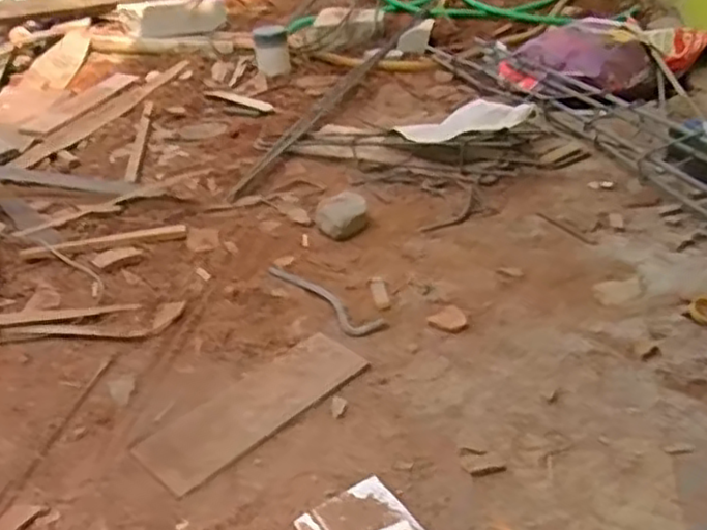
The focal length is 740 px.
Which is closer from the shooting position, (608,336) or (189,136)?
(608,336)

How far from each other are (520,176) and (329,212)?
405mm

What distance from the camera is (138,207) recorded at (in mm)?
1323

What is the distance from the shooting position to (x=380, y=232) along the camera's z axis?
1.27 meters

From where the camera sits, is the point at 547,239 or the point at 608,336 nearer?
the point at 608,336

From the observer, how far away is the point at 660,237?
1.18 meters

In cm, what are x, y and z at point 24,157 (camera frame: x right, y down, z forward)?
(-69.2, -22.5, 154.0)

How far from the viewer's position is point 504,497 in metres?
0.77

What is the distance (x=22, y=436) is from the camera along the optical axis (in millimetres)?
844

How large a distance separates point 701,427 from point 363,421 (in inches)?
14.84

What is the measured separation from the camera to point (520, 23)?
2.37 meters

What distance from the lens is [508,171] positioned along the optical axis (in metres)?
1.41

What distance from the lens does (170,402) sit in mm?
896

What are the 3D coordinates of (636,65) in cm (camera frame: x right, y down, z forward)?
(64.2, -45.3, 169.7)

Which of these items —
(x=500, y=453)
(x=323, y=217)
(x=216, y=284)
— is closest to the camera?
(x=500, y=453)

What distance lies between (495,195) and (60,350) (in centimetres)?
78.2

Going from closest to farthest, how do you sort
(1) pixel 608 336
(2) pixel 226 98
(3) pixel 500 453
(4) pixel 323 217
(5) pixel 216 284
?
(3) pixel 500 453, (1) pixel 608 336, (5) pixel 216 284, (4) pixel 323 217, (2) pixel 226 98

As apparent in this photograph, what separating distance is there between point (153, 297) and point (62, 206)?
38.8 cm

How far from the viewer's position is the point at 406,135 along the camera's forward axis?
149.0cm

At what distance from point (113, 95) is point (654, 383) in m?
1.55

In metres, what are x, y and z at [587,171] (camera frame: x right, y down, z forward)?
(0.442, -0.177, 1.405)

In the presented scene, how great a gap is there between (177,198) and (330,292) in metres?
0.42

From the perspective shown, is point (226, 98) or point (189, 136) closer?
point (189, 136)
